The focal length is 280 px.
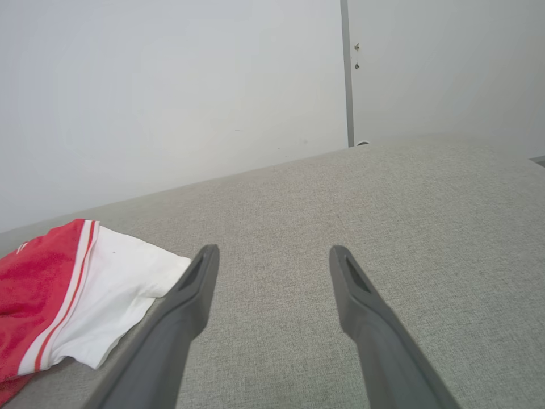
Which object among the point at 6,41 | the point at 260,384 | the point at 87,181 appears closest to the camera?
the point at 260,384

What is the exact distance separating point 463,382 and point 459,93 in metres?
0.777

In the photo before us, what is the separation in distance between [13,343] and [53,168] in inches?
20.94

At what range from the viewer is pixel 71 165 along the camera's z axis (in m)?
0.618

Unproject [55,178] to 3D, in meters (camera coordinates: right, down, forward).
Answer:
(-0.495, -0.060, 0.625)

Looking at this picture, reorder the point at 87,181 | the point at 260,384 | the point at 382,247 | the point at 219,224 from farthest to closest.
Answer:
the point at 87,181 > the point at 219,224 > the point at 382,247 > the point at 260,384

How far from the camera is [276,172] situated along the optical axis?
1.415ft

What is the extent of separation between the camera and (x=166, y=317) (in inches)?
2.89

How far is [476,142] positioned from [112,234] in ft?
1.691

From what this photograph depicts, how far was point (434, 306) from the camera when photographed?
0.208m

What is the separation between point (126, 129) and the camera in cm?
59.7

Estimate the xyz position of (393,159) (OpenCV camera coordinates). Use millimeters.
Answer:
(175, -65, 405)

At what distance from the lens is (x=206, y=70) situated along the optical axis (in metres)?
0.562

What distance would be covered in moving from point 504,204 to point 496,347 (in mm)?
168

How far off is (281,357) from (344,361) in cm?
4.4

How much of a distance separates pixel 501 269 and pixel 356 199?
0.488ft

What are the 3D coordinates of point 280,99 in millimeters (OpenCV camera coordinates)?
(17, -230, 611)

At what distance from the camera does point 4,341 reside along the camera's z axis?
0.207m

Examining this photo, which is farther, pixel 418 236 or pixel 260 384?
pixel 418 236

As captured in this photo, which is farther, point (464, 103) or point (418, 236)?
point (464, 103)

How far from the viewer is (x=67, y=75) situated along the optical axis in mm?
527

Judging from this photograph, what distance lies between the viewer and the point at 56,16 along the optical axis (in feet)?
1.563

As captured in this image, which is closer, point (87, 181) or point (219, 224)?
point (219, 224)
